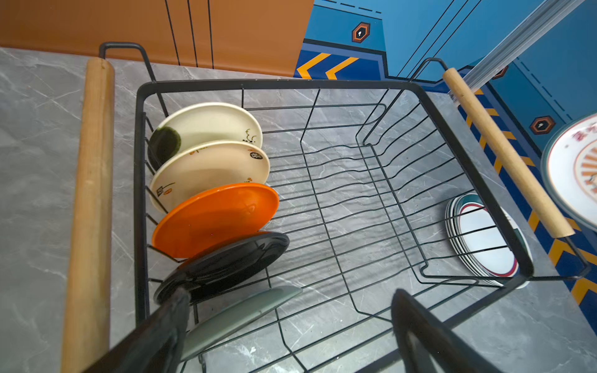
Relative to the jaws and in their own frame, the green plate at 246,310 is 36 millimeters left, 79 millimeters down and 50 millimeters forward.
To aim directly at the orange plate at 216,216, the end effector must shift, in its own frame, down.
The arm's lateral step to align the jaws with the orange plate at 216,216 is 89 millimeters left.
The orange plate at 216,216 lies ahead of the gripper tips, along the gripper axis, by 154 millimeters.
